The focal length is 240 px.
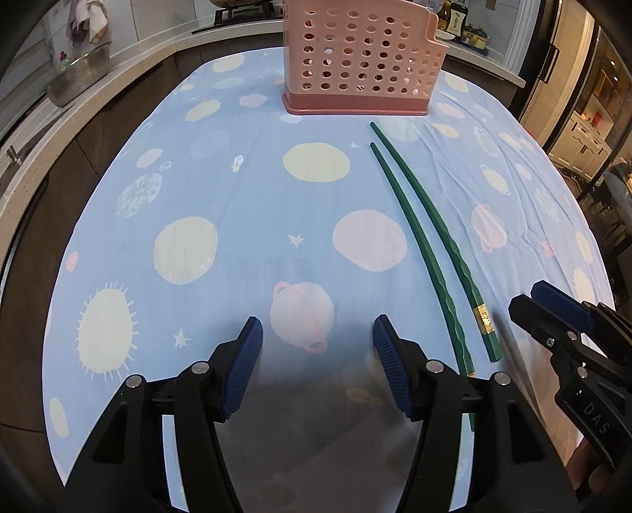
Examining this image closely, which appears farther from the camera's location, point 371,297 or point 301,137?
point 301,137

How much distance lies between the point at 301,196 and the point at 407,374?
133 mm

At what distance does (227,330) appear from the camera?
4.76 inches

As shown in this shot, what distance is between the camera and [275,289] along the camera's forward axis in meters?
0.134

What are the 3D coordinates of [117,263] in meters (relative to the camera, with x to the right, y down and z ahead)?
(-0.147, 0.006, 0.135)

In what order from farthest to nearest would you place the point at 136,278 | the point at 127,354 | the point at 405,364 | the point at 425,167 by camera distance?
the point at 425,167, the point at 136,278, the point at 127,354, the point at 405,364

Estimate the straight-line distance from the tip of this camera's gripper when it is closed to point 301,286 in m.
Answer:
0.020

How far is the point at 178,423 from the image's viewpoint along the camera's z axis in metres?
0.047

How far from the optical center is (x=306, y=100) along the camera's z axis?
21.8 centimetres

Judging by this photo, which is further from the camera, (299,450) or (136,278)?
(136,278)

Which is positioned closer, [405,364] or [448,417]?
[448,417]

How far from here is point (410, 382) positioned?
0.230 feet

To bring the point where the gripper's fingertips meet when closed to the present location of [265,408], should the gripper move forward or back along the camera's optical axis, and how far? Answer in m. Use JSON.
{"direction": "back", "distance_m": 0.028}

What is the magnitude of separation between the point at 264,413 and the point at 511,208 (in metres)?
0.265

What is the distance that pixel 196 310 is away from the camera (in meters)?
0.125

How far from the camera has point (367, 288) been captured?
13.7cm

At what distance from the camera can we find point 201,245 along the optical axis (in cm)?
14.5

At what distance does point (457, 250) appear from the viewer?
151mm

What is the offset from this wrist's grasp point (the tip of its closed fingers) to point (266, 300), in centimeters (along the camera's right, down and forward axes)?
(-2.7, -1.0, 0.0)

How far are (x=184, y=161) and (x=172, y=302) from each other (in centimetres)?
13.4

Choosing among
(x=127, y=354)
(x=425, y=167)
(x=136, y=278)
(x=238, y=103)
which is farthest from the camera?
(x=238, y=103)

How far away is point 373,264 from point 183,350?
0.122 meters

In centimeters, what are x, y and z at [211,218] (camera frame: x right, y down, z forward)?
(-7.2, -2.6, 15.6)

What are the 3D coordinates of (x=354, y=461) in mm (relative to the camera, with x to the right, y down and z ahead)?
(19, 104, 89)

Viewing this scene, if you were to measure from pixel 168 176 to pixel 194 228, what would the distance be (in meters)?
0.073

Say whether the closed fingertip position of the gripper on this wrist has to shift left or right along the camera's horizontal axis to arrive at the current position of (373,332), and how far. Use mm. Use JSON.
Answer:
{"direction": "right", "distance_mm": 31}

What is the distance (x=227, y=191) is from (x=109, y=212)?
0.123 metres
